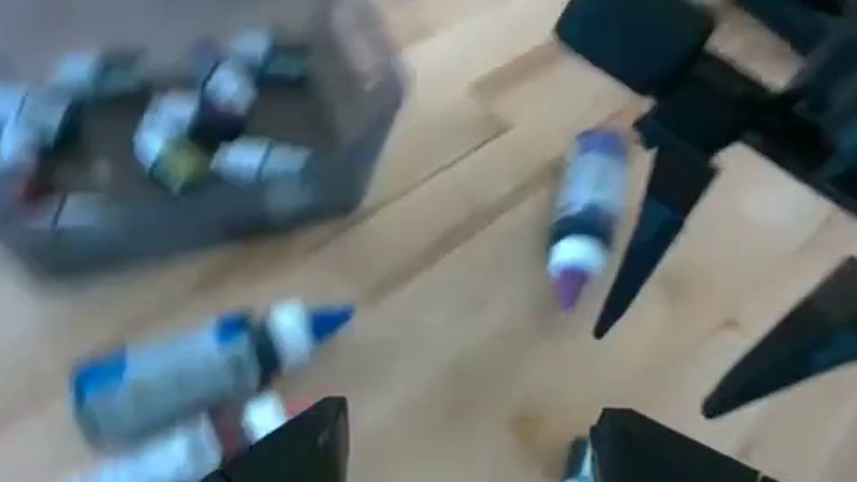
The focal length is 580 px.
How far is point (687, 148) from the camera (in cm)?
17.0
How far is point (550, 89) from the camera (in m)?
0.395
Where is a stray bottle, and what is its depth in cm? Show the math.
Pixel: (590, 195)
Opposite edges: (555, 211), (614, 226)
Apparent size = √((614 − 555)² + (226 − 211)²) = 61 px
Actual size ≈ 3.4 cm
Distance = focal length × actual size / apparent size = 580 × 3.4 / 61 = 32.3 cm
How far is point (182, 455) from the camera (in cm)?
21.9
